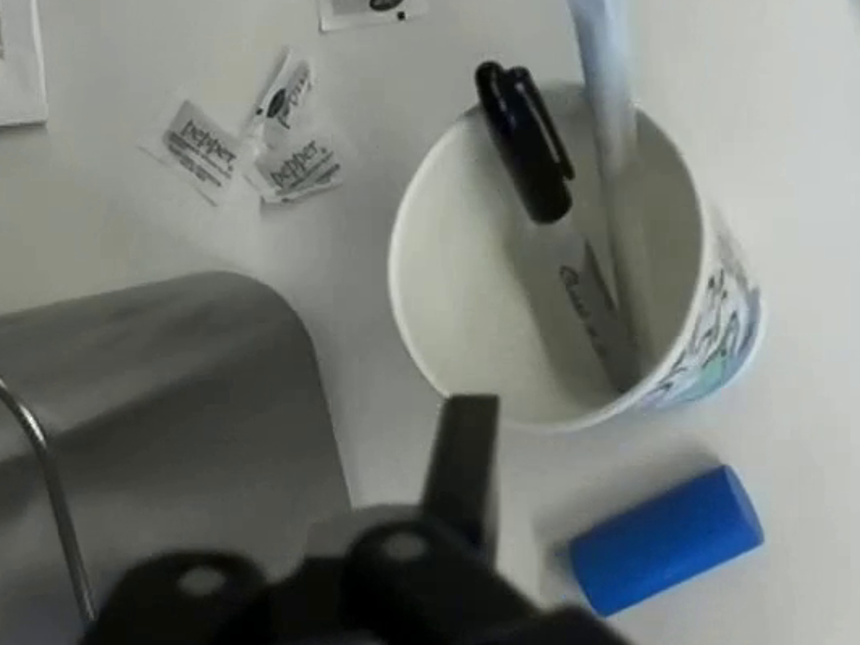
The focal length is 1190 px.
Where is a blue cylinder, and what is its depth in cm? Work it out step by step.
Location: (687, 531)
Endpoints: (579, 582), (749, 500)
Apparent span = √((749 − 579)² + (582 − 500)²) = 189 px
Physical span ≈ 6.3 cm
Distance from the camera = focal length × physical span / apparent span = 1190 × 6.3 / 189 = 39.7 cm
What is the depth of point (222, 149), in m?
0.429
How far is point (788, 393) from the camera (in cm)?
40.6
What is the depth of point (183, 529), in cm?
32.0
